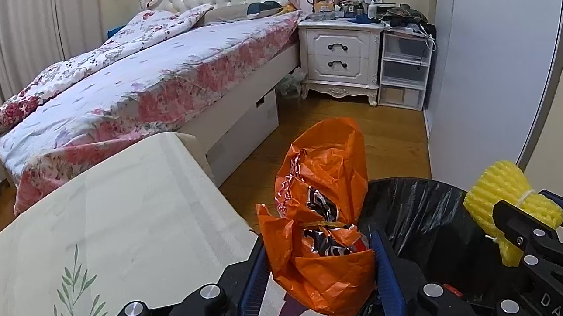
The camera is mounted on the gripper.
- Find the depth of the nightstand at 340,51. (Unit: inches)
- 62in from the camera.
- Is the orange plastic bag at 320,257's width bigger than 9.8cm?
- no
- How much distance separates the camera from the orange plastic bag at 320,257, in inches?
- 4in from the camera.
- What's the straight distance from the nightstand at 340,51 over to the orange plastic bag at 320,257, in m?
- Roughly 1.70m in a straight line.
